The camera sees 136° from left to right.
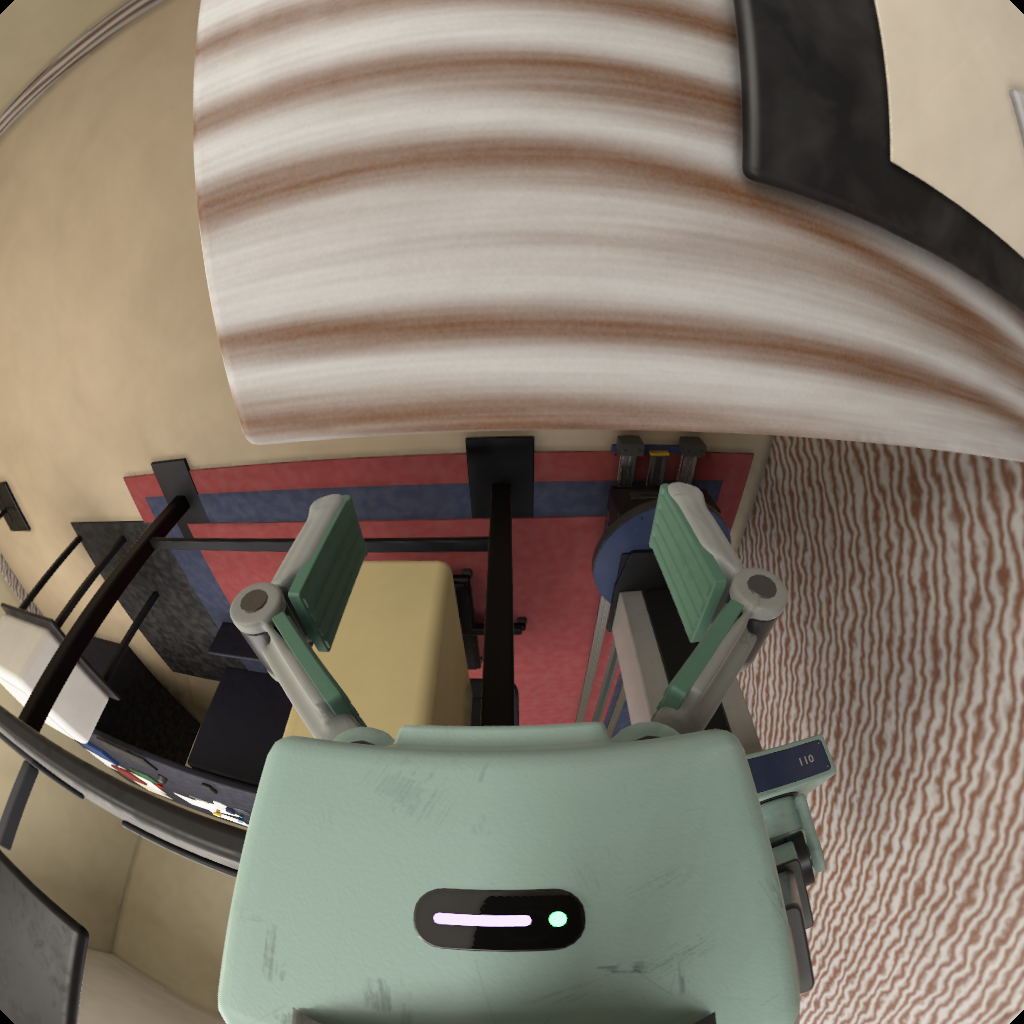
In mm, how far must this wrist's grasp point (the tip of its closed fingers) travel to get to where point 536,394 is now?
73

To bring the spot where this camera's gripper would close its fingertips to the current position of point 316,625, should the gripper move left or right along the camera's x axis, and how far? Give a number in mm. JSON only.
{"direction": "left", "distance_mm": 49}

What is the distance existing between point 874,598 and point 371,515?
58.22 inches

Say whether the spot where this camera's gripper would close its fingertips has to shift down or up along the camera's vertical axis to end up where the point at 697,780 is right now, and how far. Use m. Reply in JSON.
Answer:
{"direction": "down", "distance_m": 0.033}

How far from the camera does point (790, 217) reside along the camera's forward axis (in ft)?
0.43

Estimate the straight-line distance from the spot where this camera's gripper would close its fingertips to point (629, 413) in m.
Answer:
0.09

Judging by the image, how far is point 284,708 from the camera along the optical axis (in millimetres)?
1821

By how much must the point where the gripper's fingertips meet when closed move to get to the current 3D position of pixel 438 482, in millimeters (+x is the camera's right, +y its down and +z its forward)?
(-224, -93, 1171)

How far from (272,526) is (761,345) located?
1569 millimetres

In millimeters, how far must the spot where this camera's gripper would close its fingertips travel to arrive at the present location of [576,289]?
99

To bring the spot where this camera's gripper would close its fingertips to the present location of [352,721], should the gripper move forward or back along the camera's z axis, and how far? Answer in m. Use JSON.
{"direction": "back", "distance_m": 0.062}

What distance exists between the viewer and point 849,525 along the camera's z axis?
0.86 meters

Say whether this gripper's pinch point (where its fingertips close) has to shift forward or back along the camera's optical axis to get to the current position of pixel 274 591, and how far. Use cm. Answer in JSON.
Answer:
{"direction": "back", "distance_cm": 4.3}

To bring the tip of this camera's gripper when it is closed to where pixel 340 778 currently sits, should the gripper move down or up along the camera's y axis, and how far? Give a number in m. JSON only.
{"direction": "down", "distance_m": 0.034}

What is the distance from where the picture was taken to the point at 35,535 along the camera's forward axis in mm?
1460

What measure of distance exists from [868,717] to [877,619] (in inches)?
9.80

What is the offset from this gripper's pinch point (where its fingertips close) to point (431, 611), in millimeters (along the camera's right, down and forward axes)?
(-100, 124, 391)

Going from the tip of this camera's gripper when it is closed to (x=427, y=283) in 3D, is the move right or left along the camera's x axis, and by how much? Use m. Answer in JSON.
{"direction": "left", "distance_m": 0.032}

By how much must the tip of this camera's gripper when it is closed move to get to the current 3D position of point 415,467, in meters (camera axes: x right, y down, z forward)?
(-0.290, -0.137, 1.139)

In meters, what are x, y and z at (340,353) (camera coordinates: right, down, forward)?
(-0.076, -0.070, 0.171)
